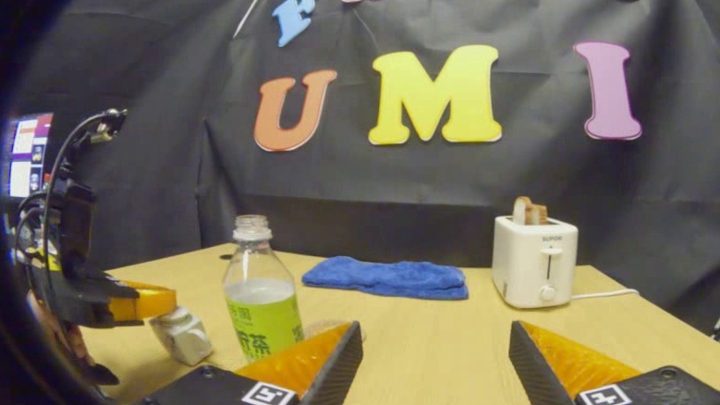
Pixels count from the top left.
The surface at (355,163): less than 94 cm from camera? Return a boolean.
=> true
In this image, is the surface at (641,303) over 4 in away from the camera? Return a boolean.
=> true
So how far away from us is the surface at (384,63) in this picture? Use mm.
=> It's roughly 715 mm from the lens.
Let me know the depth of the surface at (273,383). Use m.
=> Somewhere near 0.087 m.
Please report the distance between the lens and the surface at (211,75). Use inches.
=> 40.4 in or so.
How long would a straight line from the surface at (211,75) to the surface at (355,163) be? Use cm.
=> It's about 86.0 cm.
